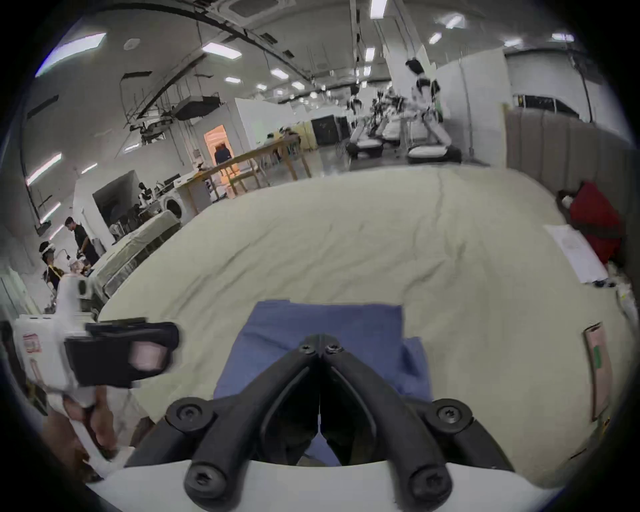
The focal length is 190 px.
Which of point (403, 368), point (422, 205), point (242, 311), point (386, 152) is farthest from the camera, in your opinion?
point (386, 152)

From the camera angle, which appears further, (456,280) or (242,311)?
(242,311)

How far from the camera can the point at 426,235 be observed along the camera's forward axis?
0.359m

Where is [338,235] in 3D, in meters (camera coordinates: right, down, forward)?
(0.043, -0.049, 0.440)

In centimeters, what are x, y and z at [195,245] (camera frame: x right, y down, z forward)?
(-52.1, -4.6, 67.9)

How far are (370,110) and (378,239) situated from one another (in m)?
3.622

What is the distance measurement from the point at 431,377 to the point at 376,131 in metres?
5.083

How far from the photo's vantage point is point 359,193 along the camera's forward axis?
0.639 m

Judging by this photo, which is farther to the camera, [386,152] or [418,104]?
[386,152]

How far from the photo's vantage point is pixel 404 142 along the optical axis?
11.382 ft

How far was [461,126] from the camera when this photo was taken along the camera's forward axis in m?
2.054

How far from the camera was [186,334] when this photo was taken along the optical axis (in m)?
0.292

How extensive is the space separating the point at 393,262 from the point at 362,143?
360.8cm

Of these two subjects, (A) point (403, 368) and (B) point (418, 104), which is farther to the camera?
(B) point (418, 104)

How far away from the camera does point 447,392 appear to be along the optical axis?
0.456 feet

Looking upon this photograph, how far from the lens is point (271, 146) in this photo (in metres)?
1.617

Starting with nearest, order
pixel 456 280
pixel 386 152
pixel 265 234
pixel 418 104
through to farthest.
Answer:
pixel 456 280
pixel 265 234
pixel 418 104
pixel 386 152

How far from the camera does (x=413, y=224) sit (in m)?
0.404

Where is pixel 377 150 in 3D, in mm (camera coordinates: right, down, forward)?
(1110, -2030, 3163)

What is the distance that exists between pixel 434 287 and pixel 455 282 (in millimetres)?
39

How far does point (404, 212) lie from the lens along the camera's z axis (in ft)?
1.497

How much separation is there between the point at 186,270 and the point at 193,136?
8541 mm

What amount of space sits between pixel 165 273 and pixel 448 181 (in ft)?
3.686
